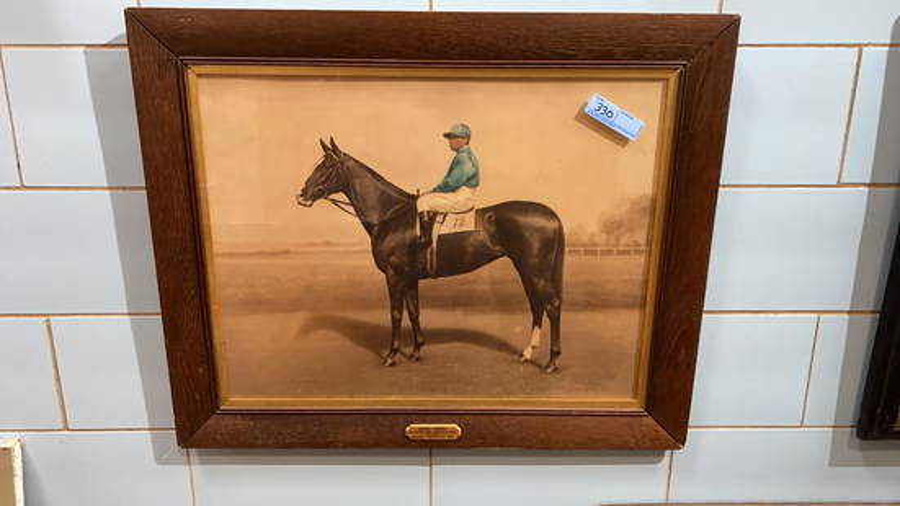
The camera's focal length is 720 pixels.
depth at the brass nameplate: 89.8 centimetres
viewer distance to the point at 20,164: 82.8 centimetres
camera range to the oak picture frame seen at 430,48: 77.6 centimetres
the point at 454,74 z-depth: 79.0 centimetres
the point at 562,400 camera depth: 90.0 centimetres
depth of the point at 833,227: 85.3 centimetres
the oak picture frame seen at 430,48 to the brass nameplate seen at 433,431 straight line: 45.8 centimetres
